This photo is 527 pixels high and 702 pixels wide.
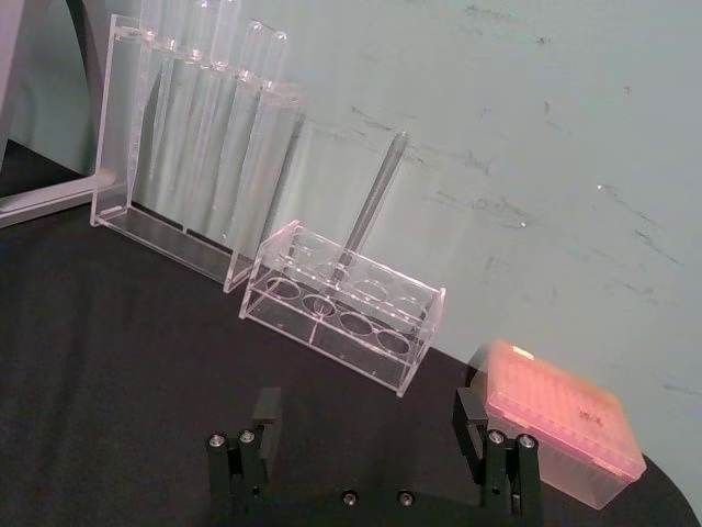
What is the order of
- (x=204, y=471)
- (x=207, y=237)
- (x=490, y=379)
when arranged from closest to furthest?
1. (x=204, y=471)
2. (x=490, y=379)
3. (x=207, y=237)

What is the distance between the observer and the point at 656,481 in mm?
385

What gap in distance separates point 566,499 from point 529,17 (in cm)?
36.3

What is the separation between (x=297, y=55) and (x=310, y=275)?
7.79 inches

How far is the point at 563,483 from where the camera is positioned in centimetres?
32.6

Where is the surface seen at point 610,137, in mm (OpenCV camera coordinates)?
(202, -97, 330)

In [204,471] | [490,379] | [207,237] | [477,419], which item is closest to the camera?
[477,419]

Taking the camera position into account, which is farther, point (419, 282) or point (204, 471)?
point (419, 282)

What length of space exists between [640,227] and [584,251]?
0.146ft

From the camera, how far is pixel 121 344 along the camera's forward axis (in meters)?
0.301

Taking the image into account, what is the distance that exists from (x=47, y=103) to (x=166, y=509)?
1.510ft

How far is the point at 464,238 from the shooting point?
15.38 inches

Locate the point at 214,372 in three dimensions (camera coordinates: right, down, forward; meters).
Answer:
(-0.096, 0.078, 0.309)

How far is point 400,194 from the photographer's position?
39.3 centimetres

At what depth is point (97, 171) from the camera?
0.389 meters

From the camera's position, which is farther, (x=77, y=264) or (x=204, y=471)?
(x=77, y=264)

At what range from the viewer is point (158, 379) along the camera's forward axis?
11.30 inches

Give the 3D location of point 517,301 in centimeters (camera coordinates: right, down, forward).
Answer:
(15.6, 3.5, 39.7)

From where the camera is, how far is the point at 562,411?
0.335 metres

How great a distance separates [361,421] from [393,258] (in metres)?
0.159

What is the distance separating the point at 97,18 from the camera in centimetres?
36.1

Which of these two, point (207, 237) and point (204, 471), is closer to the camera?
point (204, 471)

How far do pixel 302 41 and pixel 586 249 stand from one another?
301 millimetres
